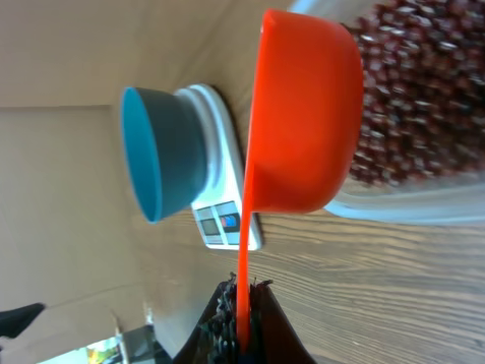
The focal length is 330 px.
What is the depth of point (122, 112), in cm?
44.0
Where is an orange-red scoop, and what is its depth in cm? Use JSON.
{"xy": [307, 98], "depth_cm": 9.0}
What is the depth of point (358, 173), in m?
0.18
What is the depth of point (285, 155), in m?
0.09
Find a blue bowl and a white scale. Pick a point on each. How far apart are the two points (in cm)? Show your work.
Blue bowl: at (160, 123), depth ≈ 33.9 cm
White scale: at (217, 205), depth ≈ 42.7 cm
Offset across the image ≈ 10.4 cm
Depth offset = 42.7 - 33.9 = 8.8 cm
Distance = √(offset across the image² + depth offset²) = √(10.4² + 8.8²) = 13.6 cm
